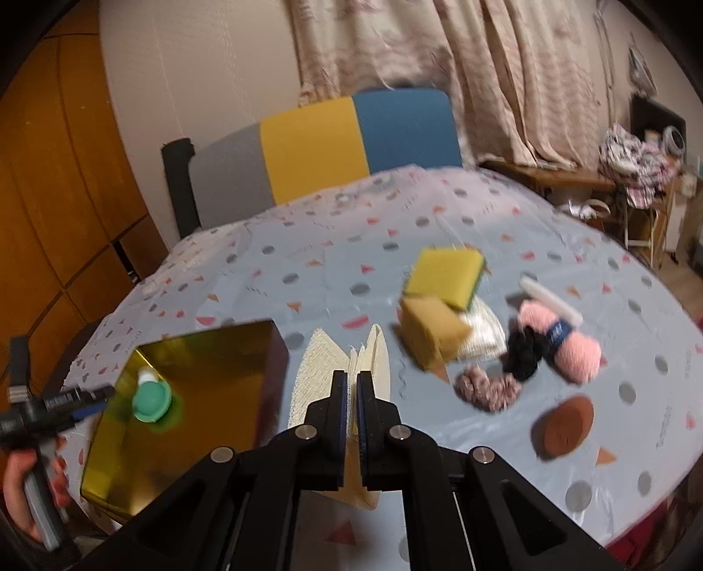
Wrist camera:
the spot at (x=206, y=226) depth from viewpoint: 1.042 m.
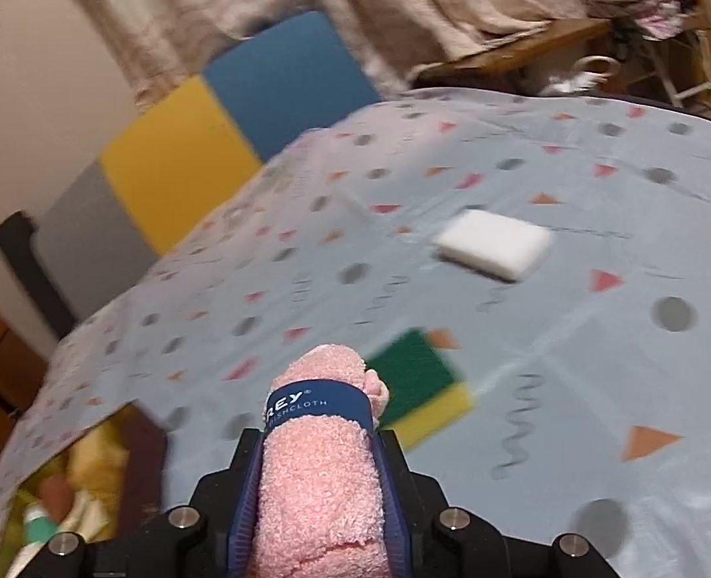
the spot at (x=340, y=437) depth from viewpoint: 0.104 m.
